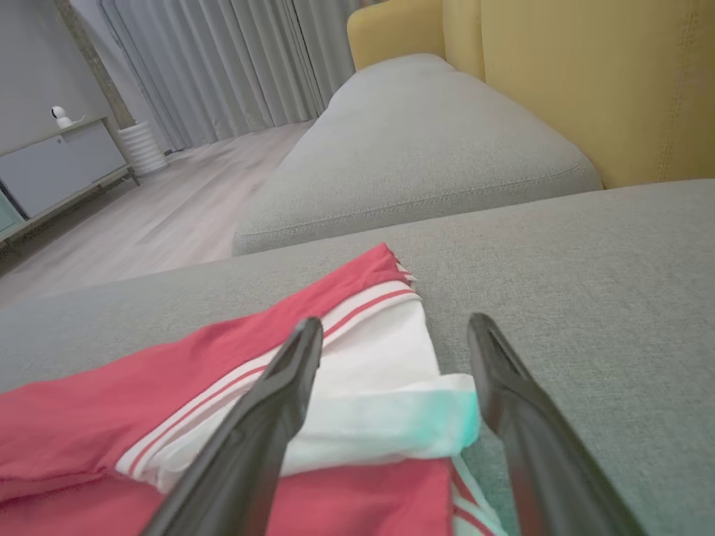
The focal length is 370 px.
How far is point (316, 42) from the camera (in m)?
2.987
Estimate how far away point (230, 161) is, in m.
2.579
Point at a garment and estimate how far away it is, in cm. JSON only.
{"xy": [98, 439], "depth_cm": 15.9}
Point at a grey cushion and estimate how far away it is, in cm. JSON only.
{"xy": [658, 336], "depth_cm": 17.7}
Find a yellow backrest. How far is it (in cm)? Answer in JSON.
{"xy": [658, 90], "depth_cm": 40.5}
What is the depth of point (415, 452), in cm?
13.1
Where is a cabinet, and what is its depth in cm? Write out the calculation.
Location: (25, 179)
Opposite edges: (45, 140), (71, 195)
Size in the image = √((71 - 45)² + (195 - 140)²) = 61 px
True size ≈ 31.9 cm
Depth = focal length · true size / size in the image = 370 · 31.9 / 61 = 193.5 cm
